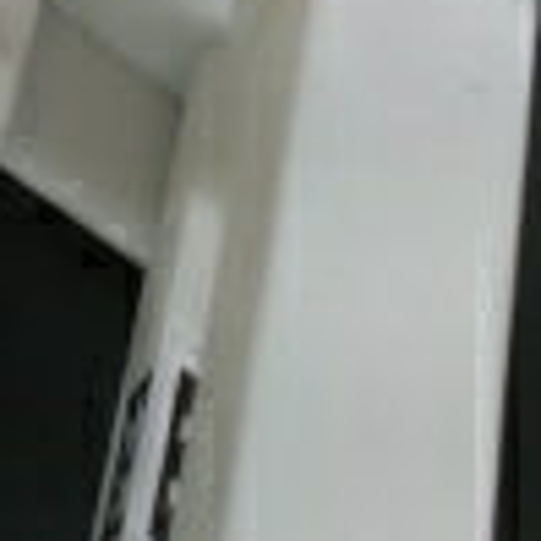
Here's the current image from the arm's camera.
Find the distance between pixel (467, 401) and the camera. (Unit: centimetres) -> 11.5 cm
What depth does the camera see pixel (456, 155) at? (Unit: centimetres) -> 12.2 cm
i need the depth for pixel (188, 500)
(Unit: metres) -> 0.123 m
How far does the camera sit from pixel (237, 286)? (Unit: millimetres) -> 121 mm
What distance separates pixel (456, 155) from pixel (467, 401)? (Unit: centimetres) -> 2.0 cm
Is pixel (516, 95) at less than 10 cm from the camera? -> no
